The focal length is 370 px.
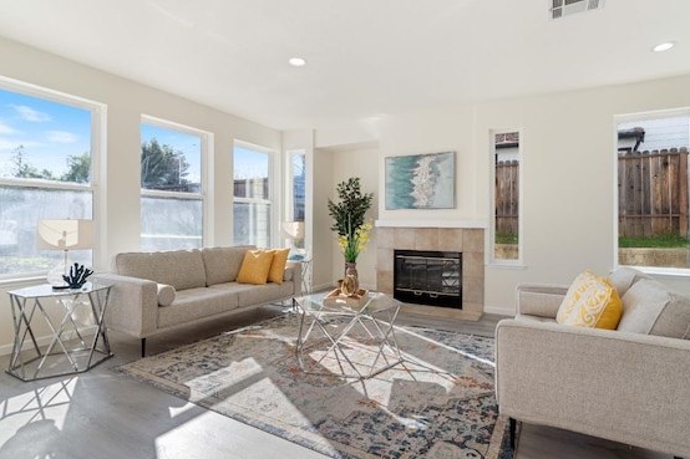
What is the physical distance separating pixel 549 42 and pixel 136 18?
3.35m

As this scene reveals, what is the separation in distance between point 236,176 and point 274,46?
9.07 feet

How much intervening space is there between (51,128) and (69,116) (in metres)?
0.21

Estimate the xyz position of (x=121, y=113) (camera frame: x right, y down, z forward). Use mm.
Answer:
(-2398, -1249, 4079)

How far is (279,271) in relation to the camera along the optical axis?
460 centimetres

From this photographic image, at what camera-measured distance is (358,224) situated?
5824 mm

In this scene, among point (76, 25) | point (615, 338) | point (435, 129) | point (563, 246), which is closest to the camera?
point (615, 338)

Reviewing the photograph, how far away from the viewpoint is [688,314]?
5.42 ft

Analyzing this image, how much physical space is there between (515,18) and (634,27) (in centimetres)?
100

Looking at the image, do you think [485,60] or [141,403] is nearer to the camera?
[141,403]

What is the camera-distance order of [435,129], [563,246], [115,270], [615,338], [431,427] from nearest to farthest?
[615,338]
[431,427]
[115,270]
[563,246]
[435,129]

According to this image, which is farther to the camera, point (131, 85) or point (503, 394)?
point (131, 85)

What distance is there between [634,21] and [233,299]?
425cm

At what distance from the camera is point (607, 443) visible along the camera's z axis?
197 cm

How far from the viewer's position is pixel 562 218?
437 centimetres

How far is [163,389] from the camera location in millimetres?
2630

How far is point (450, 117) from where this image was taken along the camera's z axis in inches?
198

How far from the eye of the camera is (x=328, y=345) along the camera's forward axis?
3.49 meters

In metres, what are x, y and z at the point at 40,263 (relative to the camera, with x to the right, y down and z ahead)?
(-2.85, 0.31, 3.62)

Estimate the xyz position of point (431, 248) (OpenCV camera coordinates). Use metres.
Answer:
(1.21, 0.26, 5.15)

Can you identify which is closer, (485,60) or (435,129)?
(485,60)

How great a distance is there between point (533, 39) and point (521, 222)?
89.6 inches

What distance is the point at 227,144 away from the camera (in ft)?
17.7
